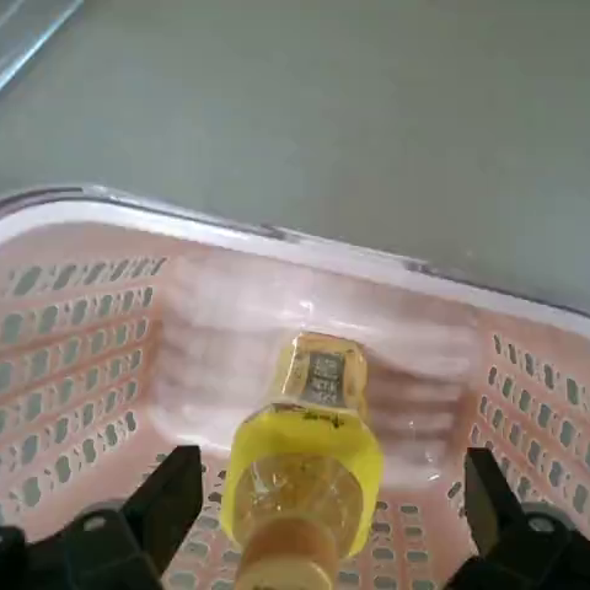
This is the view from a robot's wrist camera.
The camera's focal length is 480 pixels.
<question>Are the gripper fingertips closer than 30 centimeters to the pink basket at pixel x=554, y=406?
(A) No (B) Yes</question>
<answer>(B)</answer>
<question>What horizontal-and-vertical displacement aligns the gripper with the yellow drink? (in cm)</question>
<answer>left by 1.3 centimeters, down by 1.0 centimeters</answer>
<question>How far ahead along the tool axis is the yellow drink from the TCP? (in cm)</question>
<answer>0.8 centimeters</answer>
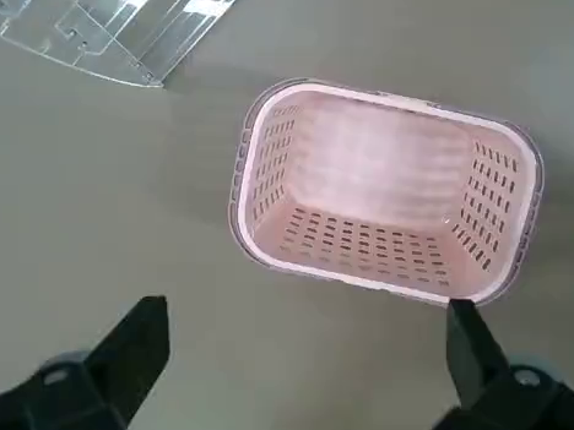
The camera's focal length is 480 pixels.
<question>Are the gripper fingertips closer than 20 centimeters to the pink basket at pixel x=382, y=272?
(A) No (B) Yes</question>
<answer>(A)</answer>
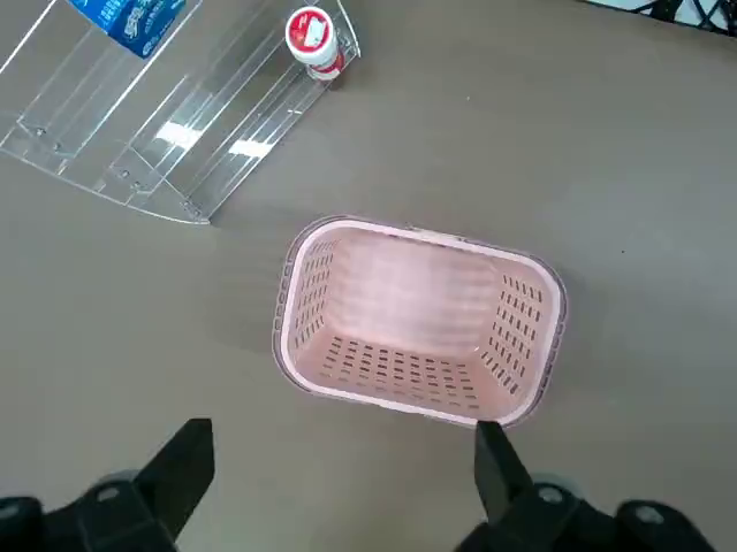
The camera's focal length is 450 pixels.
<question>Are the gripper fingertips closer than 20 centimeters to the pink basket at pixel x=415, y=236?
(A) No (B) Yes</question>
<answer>(A)</answer>
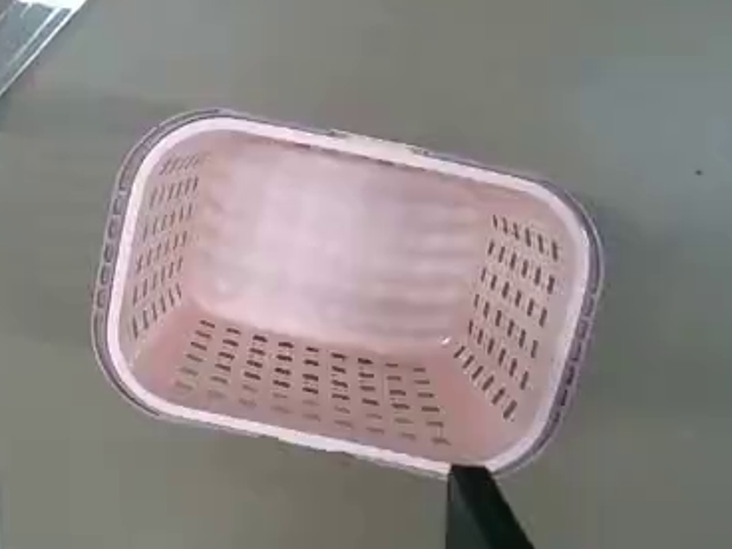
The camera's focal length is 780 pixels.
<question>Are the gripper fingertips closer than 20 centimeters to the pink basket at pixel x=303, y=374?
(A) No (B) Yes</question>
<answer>(A)</answer>
